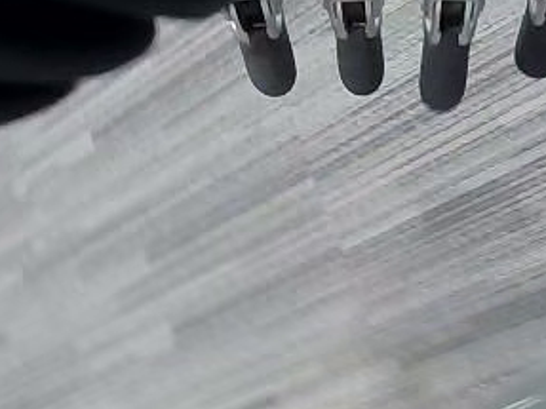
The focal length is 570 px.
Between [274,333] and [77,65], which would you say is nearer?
[77,65]

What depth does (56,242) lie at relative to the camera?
122.7 cm

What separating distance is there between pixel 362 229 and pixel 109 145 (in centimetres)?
59.5

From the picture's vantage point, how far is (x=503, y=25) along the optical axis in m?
0.65

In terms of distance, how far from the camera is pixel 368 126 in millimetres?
764

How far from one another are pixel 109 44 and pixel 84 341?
1131 millimetres

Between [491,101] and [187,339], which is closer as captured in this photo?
[491,101]

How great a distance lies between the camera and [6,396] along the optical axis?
4.111 feet

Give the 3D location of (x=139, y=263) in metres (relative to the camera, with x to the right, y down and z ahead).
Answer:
(-0.227, 0.104, 1.052)

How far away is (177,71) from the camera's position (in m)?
1.04

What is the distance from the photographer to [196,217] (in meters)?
0.97

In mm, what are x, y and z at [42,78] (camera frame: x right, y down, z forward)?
(-26, -14, 72)

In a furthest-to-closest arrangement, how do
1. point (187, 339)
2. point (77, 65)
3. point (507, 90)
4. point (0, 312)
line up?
point (0, 312)
point (187, 339)
point (507, 90)
point (77, 65)

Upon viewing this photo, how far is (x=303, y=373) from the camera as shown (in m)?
0.81

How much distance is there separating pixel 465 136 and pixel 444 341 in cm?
25.4

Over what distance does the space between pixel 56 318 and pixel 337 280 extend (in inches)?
25.67

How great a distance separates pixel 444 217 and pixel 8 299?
1.01 meters

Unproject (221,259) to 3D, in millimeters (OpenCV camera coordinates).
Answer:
(-78, 88, 928)

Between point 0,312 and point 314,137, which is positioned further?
point 0,312

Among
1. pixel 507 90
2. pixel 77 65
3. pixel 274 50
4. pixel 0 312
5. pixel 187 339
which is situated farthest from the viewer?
pixel 0 312

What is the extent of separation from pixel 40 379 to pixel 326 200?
2.404 feet

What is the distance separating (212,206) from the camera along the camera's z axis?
950 millimetres

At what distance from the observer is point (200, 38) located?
1011 millimetres
